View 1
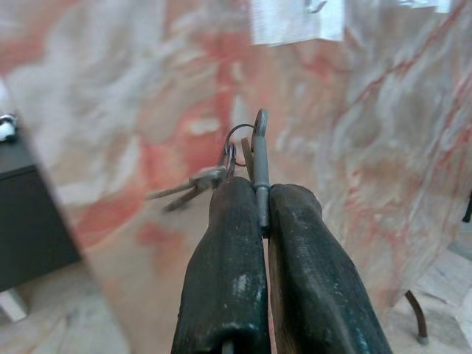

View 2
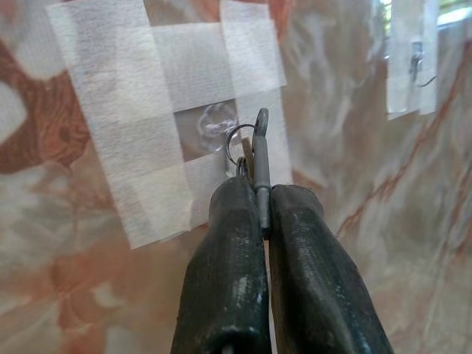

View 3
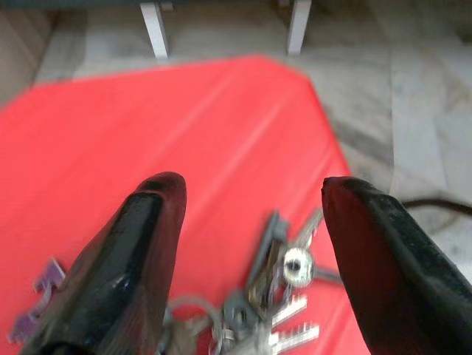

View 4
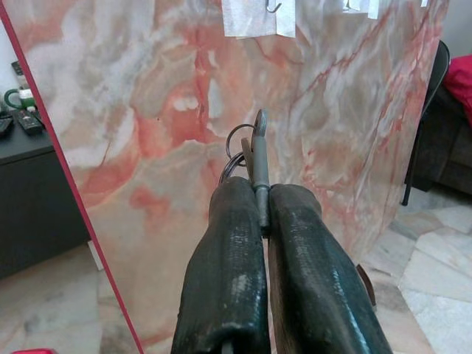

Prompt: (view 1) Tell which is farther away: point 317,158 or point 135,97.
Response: point 317,158

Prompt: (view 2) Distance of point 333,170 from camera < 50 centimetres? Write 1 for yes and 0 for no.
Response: 1

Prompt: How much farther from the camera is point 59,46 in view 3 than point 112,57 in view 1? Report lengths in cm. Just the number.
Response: 75

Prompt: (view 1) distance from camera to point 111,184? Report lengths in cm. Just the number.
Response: 18

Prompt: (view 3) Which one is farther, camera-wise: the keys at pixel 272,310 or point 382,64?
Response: point 382,64

